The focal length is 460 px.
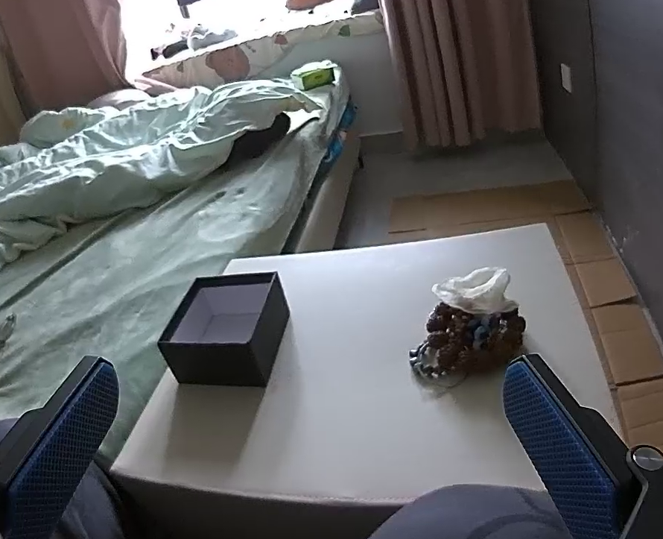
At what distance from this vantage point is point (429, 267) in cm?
54.6

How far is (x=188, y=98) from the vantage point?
4.798ft

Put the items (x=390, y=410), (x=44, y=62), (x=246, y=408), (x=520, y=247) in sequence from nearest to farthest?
(x=390, y=410)
(x=246, y=408)
(x=520, y=247)
(x=44, y=62)

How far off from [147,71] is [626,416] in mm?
2411

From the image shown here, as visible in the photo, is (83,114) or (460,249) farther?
(83,114)

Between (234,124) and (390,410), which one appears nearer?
(390,410)

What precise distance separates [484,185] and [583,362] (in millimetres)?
1355

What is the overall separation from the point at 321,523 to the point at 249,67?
1.989 meters

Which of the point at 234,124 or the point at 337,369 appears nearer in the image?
the point at 337,369

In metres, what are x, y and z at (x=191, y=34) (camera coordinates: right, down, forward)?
(-0.777, -1.296, 2.233)

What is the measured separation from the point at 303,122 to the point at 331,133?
0.203 m

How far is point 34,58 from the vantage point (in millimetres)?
1926

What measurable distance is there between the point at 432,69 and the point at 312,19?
70.5 centimetres

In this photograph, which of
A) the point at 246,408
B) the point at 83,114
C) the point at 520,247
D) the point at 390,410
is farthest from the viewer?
the point at 83,114

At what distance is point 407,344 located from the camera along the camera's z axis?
451mm

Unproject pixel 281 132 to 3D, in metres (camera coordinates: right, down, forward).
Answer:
(-0.124, -0.344, 1.117)

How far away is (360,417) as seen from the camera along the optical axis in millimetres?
387

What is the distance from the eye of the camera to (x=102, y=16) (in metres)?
1.726

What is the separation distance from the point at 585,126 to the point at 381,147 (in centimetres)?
100.0

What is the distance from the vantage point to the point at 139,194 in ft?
3.095

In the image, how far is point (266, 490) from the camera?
33.7 cm

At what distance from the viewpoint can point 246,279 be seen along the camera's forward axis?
512mm

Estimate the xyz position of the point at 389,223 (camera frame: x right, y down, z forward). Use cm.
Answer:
(20.0, -15.6, 155.6)
